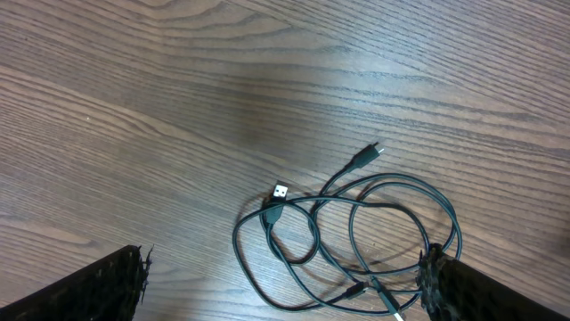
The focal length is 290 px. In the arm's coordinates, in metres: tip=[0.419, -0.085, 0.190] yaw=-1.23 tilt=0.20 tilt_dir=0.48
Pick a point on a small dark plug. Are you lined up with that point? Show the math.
Small dark plug: at (369, 154)
Spot straight below the gripper: (291, 145)
Gap right in the image ≈ 0.075 m
Gap up in the image ≈ -0.006 m
Image right, in the arm's axes = (cos(yaw), sin(yaw)) = (cos(-1.23), sin(-1.23)) = (0.334, -0.942)
Image up, in the arm's axes = (-sin(yaw), cos(yaw)) = (0.942, 0.334)
Move = gap right × image right + gap up × image up = 0.075 × (0.334, -0.942) + (-0.006) × (0.942, 0.334) = (0.019, -0.073) m
Target = tip + move = (0.419, -0.085) + (0.019, -0.073) = (0.438, -0.158) m
Length of the move = √(0.019² + (-0.073)²) = 0.075 m
Lined up (within 0.02 m)? 0.075 ≥ 0.02, so no
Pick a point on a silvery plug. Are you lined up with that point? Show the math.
Silvery plug: at (279, 191)
Spot straight below the gripper: (291, 145)
Gap right in the image ≈ -0.009 m
Gap up in the image ≈ -0.048 m
Image right, in the arm's axes = (cos(yaw), sin(yaw)) = (cos(-1.23), sin(-1.23)) = (0.334, -0.942)
Image up, in the arm's axes = (-sin(yaw), cos(yaw)) = (0.942, 0.334)
Move = gap right × image right + gap up × image up = -0.009 × (0.334, -0.942) + (-0.048) × (0.942, 0.334) = (-0.048, -0.008) m
Target = tip + move = (0.419, -0.085) + (-0.048, -0.008) = (0.371, -0.093) m
Length of the move = √((-0.048)² + (-0.008)²) = 0.049 m
Lined up (within 0.02 m)? 0.049 ≥ 0.02, so no
